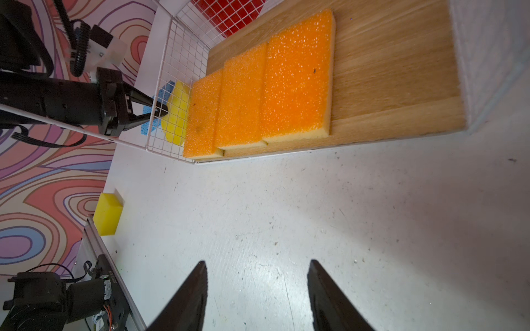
Judging sizes from this photo as if everything were the same distance away, would you overestimate or underestimate the size of the orange rectangular foam sponge at x=299, y=70 relative to the yellow sponge at x=109, y=208? Answer: overestimate
If the picture loses rows of pixels from its bottom, does the orange rectangular foam sponge at x=299, y=70 outlast the yellow sponge at x=109, y=208? Answer: yes
If the arm slides the yellow sponge at x=109, y=208 to the right in the image, does that move it toward or away from the orange rectangular foam sponge at x=299, y=70? Answer: toward
If the frame were rotated by one half-turn, where would the yellow sponge at x=109, y=208 sit relative to the orange rectangular foam sponge at x=299, y=70, right or left? Answer: right
